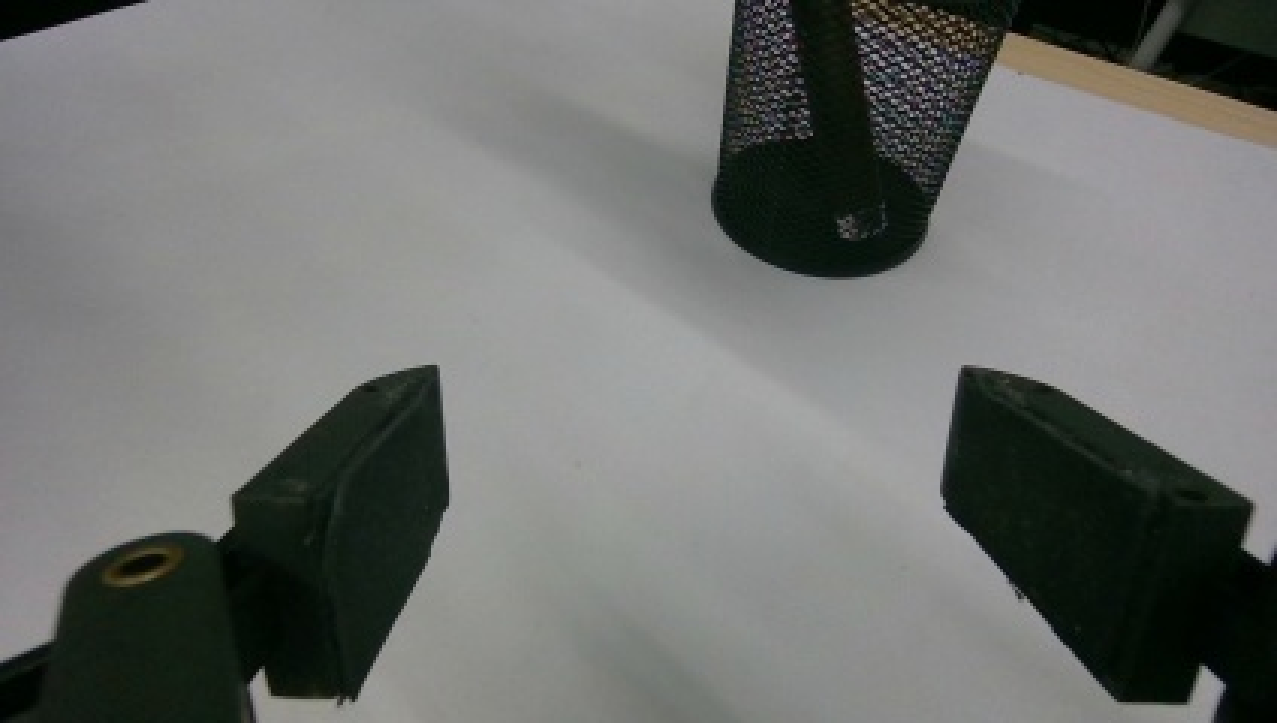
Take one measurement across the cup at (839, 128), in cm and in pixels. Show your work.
Physical size ≈ 7.6 cm
Edge pixels: (724, 115), (957, 143)
Size in pixels = √((957 − 724)² + (143 − 115)²) = 235 px
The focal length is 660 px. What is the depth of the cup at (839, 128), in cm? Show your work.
Distance = focal length × physical size ÷ size in pixels = 660 × 7.6 ÷ 235 = 21.3 cm
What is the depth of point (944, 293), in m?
0.23
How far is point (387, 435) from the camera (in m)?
0.07
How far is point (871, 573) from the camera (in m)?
0.17
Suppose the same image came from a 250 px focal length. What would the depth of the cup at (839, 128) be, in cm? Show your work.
Distance = focal length × physical size ÷ size in pixels = 250 × 7.6 ÷ 235 = 8.1 cm
